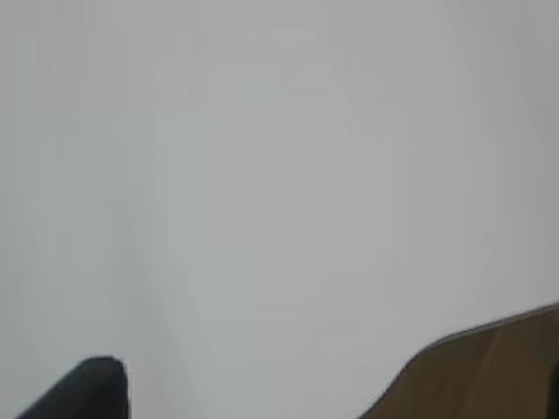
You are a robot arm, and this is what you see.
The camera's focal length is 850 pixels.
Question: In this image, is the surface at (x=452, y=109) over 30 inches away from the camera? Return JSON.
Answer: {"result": false}

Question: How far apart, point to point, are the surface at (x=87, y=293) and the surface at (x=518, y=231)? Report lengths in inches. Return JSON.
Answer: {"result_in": 8.2}

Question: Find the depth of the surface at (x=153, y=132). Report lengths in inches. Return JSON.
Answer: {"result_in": 16.4}

